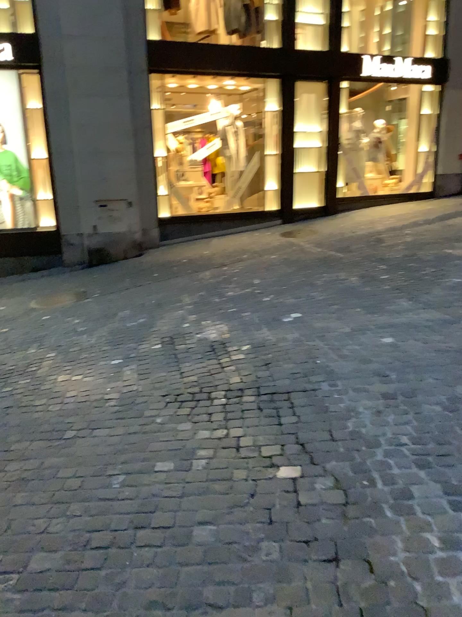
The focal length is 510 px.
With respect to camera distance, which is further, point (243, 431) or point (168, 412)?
point (168, 412)

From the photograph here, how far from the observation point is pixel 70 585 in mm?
1775

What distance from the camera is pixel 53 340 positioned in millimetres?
4832

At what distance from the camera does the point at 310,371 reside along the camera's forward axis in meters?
3.46

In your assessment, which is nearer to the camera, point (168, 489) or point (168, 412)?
point (168, 489)

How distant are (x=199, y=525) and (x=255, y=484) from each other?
344 mm

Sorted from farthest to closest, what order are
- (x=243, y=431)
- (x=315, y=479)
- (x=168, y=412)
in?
(x=168, y=412) > (x=243, y=431) > (x=315, y=479)

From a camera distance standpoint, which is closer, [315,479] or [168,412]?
[315,479]

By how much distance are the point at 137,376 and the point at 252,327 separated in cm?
121

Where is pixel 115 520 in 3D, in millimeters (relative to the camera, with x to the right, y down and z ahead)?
(-472, 901, 2104)

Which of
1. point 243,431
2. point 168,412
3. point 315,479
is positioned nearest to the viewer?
point 315,479

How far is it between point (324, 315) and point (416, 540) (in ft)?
9.28

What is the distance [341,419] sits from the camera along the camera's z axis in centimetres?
277

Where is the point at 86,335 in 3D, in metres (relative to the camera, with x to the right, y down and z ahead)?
(-1.36, 0.32, 4.86)

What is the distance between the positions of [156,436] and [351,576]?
1.39 metres

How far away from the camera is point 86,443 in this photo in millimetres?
2822

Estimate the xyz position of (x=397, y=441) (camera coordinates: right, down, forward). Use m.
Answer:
(0.81, 0.68, 2.49)

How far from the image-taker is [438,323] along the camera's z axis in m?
4.08

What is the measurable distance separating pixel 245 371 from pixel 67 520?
1.72 m

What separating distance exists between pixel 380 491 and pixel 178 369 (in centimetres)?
198

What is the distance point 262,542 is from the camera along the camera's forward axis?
1.89 metres

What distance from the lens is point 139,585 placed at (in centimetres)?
175

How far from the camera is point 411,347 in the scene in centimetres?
366
